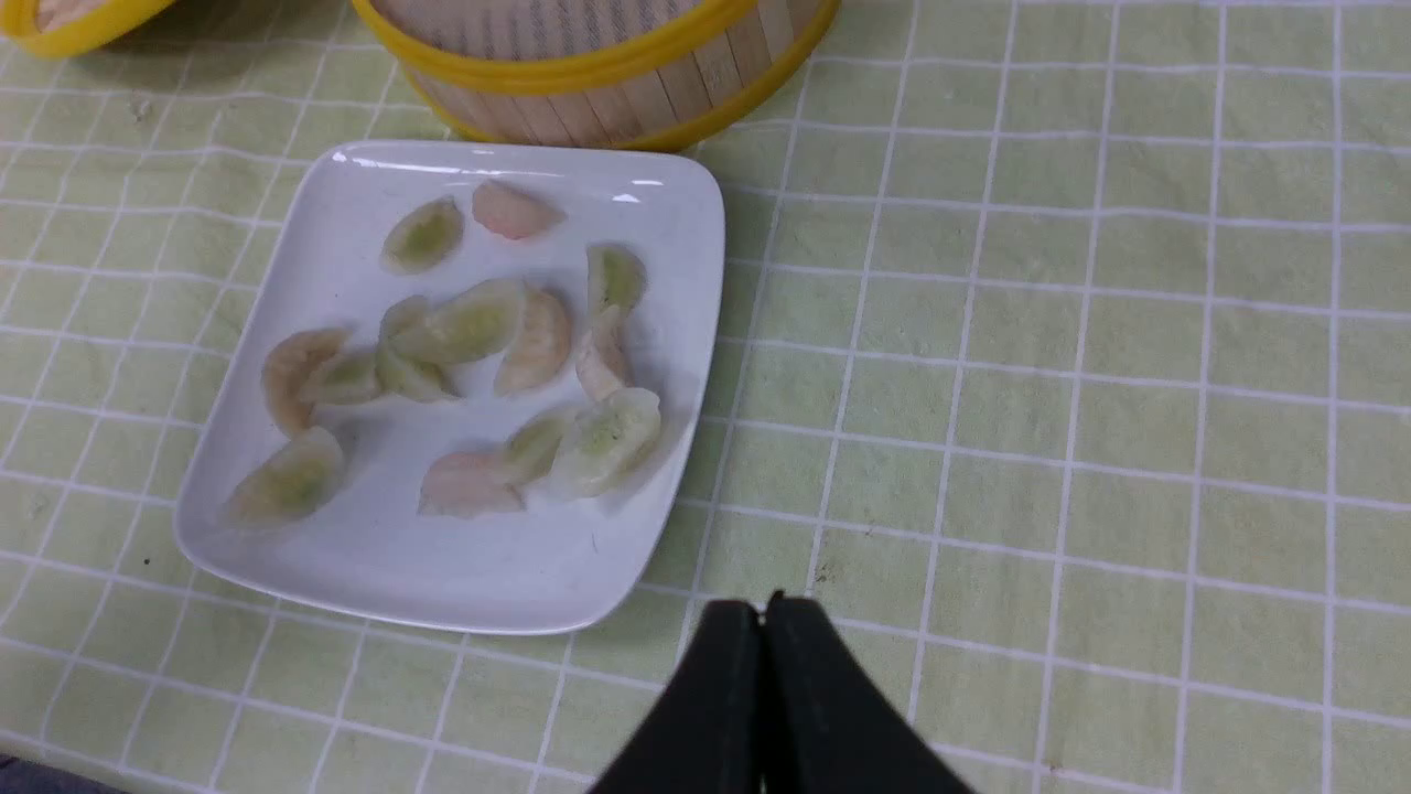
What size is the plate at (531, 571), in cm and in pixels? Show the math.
True span ≈ 23.8 cm
Edges: (405, 622), (500, 146)
Span in pixels = √((500 - 405)² + (622 - 146)²) = 485 px
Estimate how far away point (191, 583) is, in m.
0.473
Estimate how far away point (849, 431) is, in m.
0.431
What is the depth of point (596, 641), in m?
0.418
